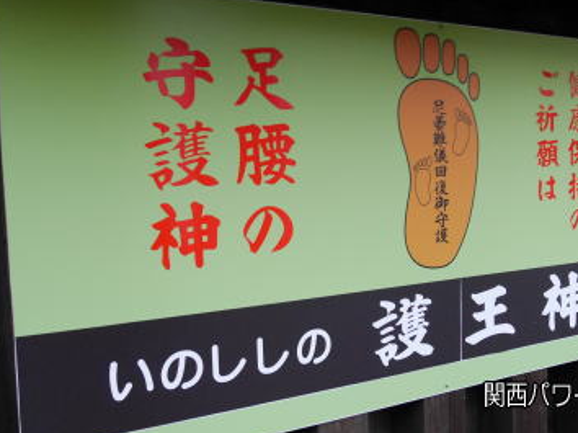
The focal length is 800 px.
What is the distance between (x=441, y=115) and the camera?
8.48 ft

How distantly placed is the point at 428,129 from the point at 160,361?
113cm

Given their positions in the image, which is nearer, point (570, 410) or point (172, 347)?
point (172, 347)

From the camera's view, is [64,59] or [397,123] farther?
[397,123]

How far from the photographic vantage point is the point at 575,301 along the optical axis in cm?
301

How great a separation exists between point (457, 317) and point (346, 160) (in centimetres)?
70

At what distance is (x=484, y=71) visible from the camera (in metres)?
2.71

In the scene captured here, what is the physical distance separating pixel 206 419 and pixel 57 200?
70 cm

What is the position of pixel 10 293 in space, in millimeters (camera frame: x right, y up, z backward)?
(-636, -177, -1854)

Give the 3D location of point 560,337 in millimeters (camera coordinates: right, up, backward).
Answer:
(1038, -461, -2984)

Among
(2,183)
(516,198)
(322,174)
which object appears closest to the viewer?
(2,183)

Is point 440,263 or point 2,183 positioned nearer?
point 2,183

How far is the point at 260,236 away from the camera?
86.2 inches

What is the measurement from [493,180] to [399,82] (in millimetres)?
523

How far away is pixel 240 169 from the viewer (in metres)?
2.15

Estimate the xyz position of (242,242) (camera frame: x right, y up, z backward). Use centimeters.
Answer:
(-12, -7, -216)

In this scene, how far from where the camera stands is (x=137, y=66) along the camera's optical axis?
200 cm

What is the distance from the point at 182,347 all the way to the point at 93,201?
1.45ft

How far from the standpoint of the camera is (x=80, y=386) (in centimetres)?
194

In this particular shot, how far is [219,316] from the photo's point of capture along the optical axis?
2.13m

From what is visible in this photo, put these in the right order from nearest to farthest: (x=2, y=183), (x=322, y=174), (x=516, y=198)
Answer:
(x=2, y=183), (x=322, y=174), (x=516, y=198)

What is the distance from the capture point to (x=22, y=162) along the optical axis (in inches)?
73.3

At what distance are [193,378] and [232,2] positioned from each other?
1001mm
